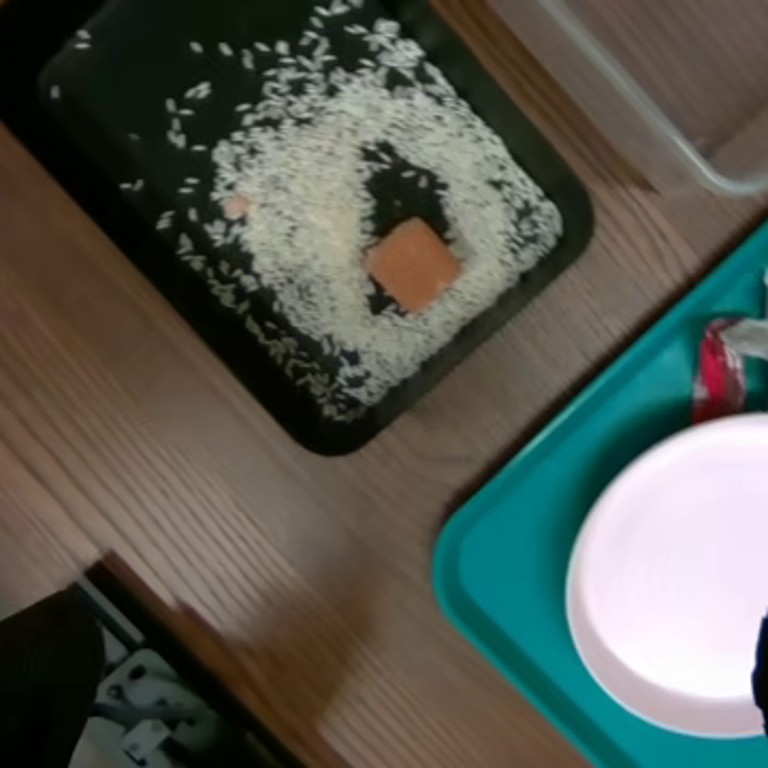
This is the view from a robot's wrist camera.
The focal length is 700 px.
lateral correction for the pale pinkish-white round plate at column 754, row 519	Right.
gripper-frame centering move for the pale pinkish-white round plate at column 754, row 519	Right: 17.7 cm, then down: 16.0 cm.
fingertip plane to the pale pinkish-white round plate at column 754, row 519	23.8 cm.
